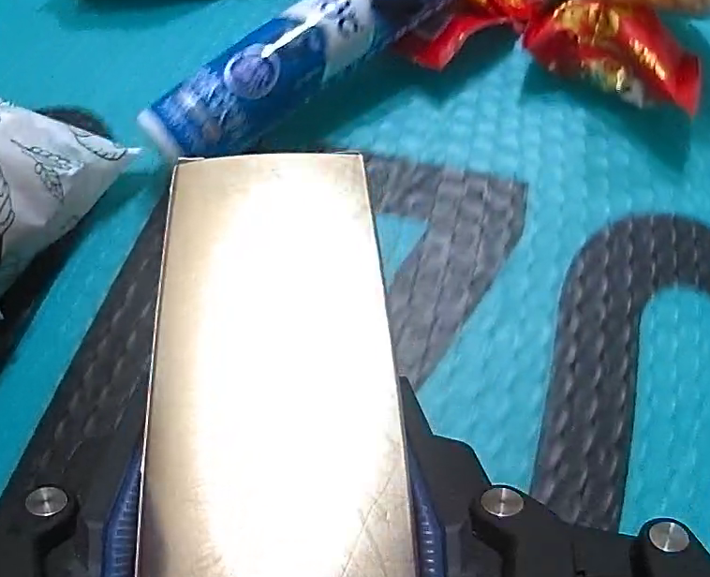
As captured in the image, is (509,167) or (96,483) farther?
(509,167)

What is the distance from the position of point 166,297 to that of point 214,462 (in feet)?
0.111

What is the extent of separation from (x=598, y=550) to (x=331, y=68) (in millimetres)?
148

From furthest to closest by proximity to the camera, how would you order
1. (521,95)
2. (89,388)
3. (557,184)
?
1. (521,95)
2. (557,184)
3. (89,388)

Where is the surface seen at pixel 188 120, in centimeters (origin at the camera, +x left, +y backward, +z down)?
(4.6, -15.2, -4.7)

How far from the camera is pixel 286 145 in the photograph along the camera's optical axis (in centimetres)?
18.0

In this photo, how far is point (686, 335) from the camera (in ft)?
0.464

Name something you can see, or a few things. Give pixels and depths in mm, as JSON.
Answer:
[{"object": "smooth gold carton", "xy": [278, 393], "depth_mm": 95}]

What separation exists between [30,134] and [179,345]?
3.44 inches

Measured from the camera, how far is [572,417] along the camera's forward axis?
133 millimetres

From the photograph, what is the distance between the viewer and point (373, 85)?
0.192 m

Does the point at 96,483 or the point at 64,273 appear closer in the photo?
the point at 96,483

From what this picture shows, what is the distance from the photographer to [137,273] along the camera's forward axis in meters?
0.158

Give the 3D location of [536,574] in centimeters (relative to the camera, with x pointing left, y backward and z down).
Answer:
(-2.5, -6.6, 3.7)

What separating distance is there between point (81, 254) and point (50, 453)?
0.207 ft

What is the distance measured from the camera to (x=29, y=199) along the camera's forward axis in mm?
138

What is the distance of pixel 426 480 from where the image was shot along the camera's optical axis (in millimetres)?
89

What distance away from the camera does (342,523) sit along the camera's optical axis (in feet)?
0.279
